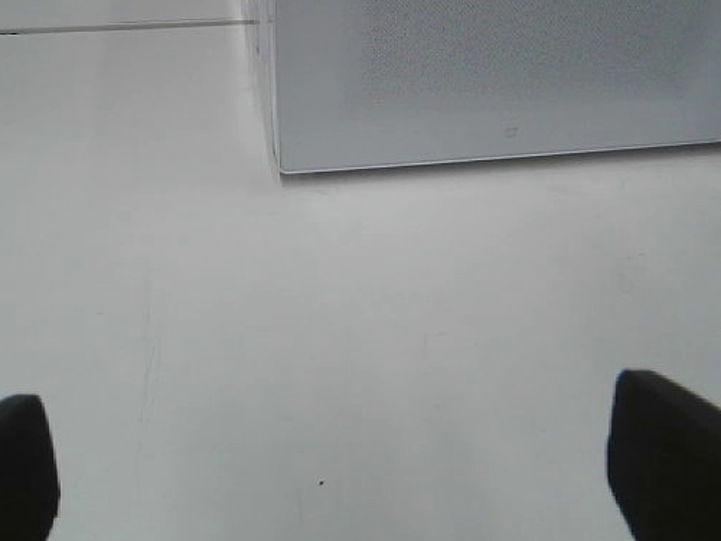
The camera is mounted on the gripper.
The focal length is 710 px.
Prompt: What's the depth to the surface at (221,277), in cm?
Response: 48.2

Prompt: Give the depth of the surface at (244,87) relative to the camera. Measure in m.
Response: 0.632

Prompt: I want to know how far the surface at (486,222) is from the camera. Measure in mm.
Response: 530

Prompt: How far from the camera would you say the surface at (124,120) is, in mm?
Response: 592

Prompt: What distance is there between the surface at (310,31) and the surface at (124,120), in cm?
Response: 22.7

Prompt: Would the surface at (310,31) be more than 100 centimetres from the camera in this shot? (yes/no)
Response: no

